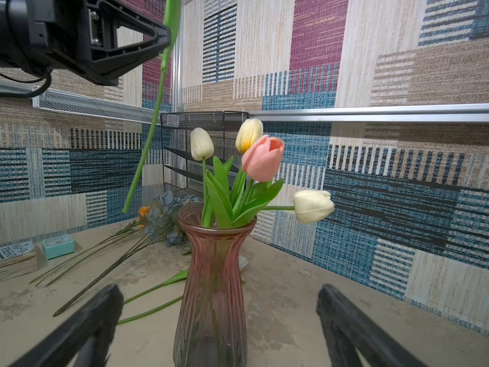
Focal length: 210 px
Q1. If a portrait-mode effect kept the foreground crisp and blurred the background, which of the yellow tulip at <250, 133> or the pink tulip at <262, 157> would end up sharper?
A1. the pink tulip

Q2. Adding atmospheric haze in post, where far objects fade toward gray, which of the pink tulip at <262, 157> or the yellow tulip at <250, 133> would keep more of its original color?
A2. the pink tulip

